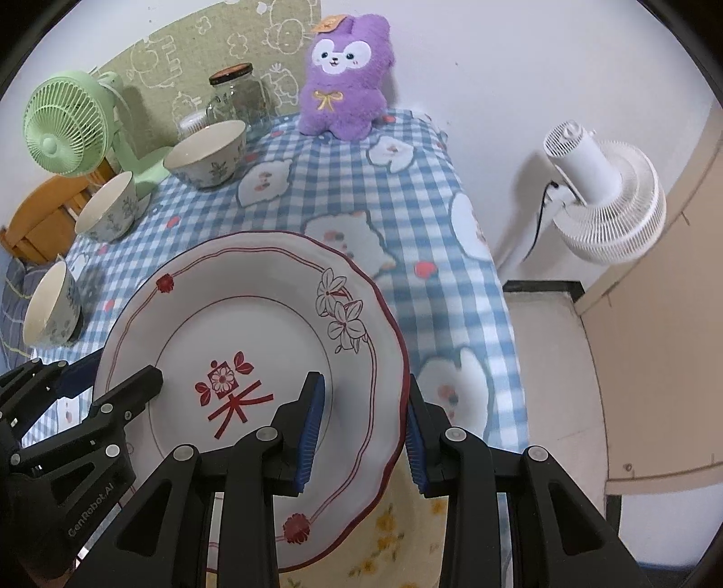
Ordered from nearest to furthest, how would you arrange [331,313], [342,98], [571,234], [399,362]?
[399,362] < [331,313] < [342,98] < [571,234]

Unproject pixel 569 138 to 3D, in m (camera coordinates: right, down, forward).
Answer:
(0.346, -0.284, 0.293)

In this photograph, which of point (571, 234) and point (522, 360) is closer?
point (571, 234)

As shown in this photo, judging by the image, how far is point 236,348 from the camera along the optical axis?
0.464 ft

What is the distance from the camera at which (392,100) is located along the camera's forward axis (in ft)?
1.313

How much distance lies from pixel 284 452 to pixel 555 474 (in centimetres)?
7.9

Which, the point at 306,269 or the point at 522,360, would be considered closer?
the point at 306,269

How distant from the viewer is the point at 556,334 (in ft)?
3.159

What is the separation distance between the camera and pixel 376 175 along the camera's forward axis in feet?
1.033

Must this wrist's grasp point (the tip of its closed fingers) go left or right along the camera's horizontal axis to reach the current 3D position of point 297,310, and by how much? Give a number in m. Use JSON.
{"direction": "left", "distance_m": 0.033}

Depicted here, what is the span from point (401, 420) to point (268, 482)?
0.052 meters

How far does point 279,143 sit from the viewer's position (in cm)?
36.9

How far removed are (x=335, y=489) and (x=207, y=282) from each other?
128 mm

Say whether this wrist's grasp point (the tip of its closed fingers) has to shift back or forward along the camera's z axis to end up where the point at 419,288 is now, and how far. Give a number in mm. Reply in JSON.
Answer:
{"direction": "forward", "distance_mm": 110}

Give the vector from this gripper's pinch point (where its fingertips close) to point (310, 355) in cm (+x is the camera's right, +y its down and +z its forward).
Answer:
(-2.5, -1.4, 0.5)

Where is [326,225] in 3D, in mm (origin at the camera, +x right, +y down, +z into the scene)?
(-34, -87, 277)

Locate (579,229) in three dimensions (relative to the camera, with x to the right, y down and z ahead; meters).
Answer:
(0.414, -0.153, 0.384)

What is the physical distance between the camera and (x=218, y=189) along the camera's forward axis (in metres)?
0.325

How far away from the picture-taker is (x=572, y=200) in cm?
38.5

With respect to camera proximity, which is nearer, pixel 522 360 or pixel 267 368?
pixel 267 368

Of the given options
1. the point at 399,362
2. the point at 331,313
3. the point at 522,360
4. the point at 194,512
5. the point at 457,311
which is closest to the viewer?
the point at 194,512

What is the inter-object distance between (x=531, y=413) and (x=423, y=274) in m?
0.924

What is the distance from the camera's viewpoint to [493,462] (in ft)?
0.204

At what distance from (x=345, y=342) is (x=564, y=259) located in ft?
3.572

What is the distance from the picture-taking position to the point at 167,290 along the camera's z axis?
0.455 feet

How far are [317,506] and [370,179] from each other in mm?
326

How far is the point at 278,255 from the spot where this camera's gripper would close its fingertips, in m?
0.080
